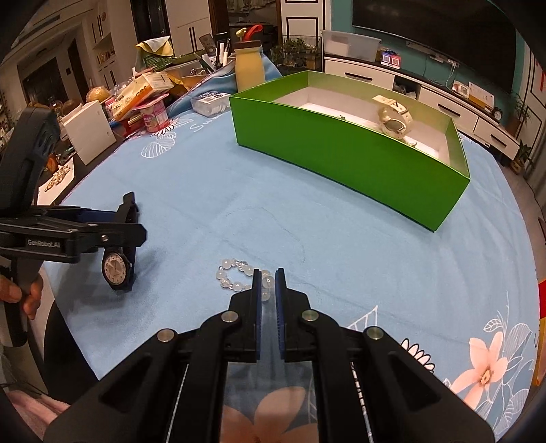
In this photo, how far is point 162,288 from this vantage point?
153 mm

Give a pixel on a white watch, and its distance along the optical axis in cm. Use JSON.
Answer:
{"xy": [392, 115], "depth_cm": 24.7}

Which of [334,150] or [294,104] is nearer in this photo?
[334,150]

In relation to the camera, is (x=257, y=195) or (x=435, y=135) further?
(x=435, y=135)

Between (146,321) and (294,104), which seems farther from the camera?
(294,104)

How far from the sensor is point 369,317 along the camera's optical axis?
0.424 feet

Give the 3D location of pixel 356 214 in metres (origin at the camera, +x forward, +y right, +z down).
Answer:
(0.188, 0.083, -0.007)

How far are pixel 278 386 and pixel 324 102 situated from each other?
0.42m

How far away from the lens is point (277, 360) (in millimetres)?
117

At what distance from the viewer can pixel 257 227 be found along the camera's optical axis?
18.7 centimetres

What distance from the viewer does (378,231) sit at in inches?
6.89

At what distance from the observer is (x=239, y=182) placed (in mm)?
226

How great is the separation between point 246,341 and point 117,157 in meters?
0.40

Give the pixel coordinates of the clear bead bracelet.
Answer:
(238,272)

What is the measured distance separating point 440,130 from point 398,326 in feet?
1.01

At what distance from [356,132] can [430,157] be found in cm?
6.9

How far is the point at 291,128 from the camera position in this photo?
203 mm

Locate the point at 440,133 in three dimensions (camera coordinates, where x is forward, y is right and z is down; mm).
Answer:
(234, 277, -144)

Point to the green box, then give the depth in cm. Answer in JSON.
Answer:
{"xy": [341, 143], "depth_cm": 17.9}

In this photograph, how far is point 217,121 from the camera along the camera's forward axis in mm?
336
